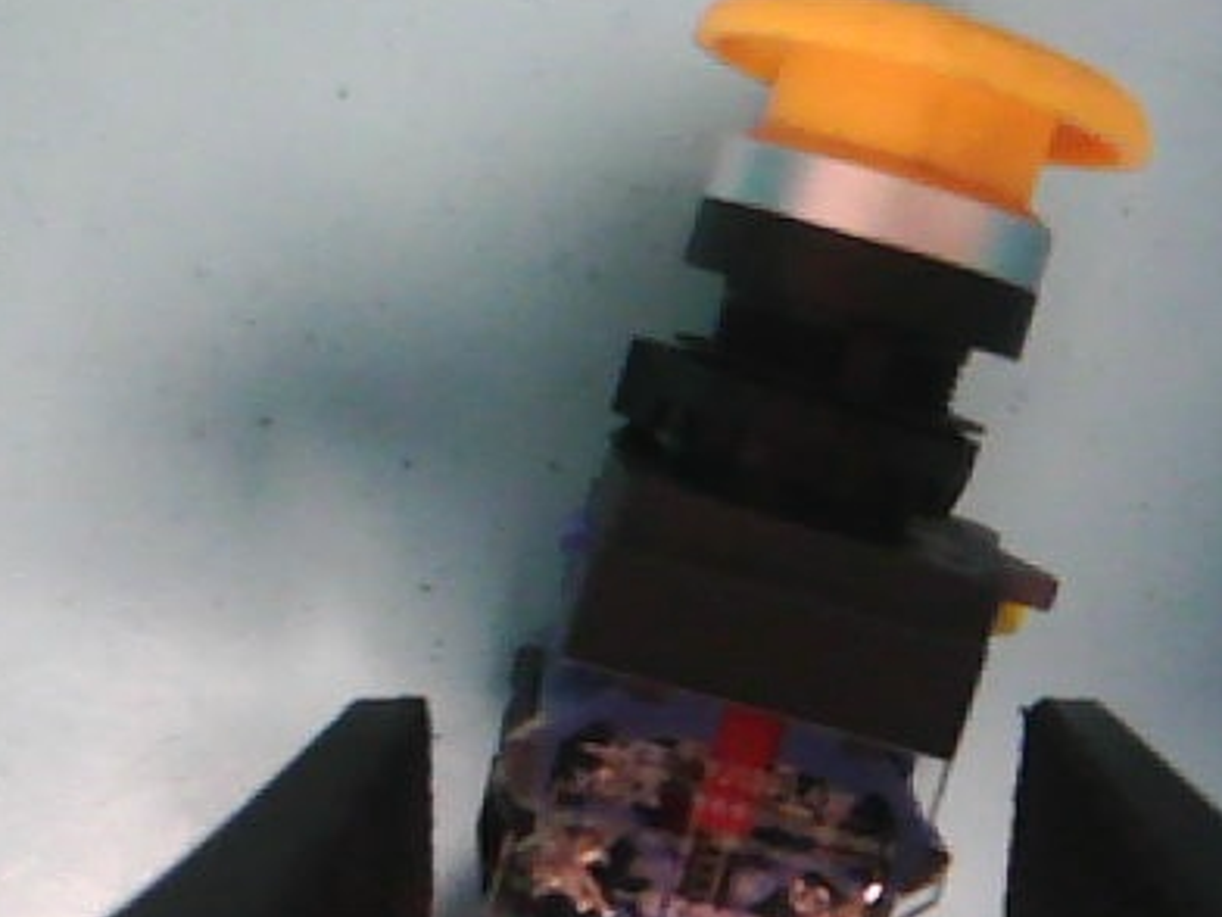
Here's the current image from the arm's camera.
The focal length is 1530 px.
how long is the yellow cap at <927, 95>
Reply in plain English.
It's 4.0 cm long.

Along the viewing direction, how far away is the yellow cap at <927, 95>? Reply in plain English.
Looks like 12.0 cm.

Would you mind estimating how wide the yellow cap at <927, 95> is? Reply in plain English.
Roughly 1.3 cm.

